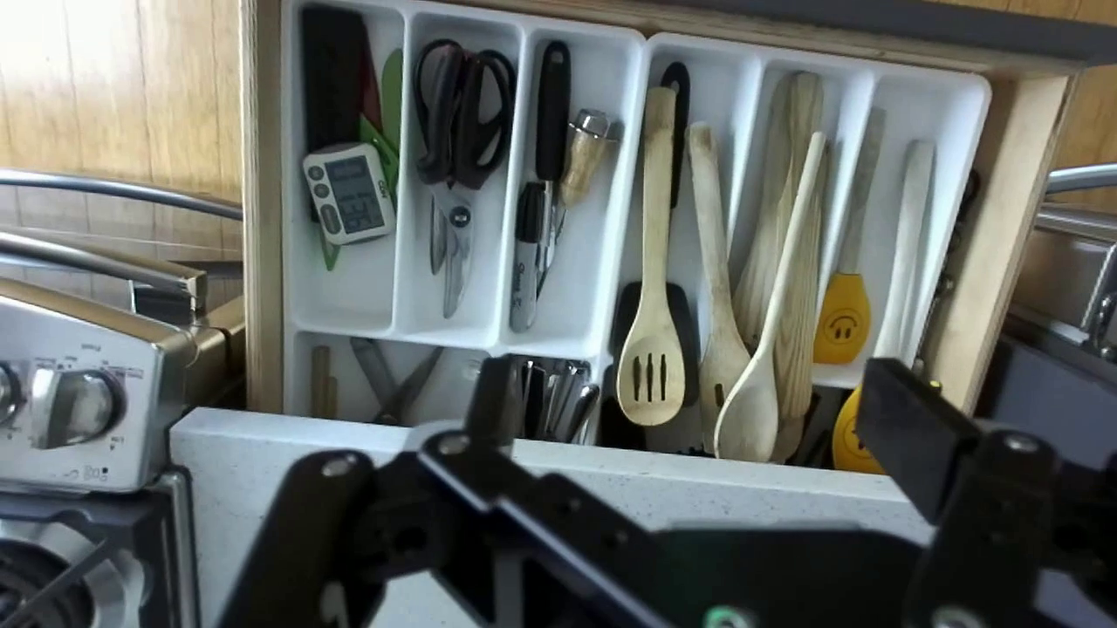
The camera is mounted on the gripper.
Operator: If the black-handled utensil at pixel column 553, row 113 were nudged slightly leftward in the image, would it get farther sideways from the timer at pixel column 348, row 194? Answer in JSON.
Robot: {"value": "no"}
Operator: Which way, left or right, would the timer at pixel column 348, row 194 travel in the picture if someone kicked it straight away from the black-handled utensil at pixel column 553, row 113? Answer in JSON.
Robot: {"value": "left"}
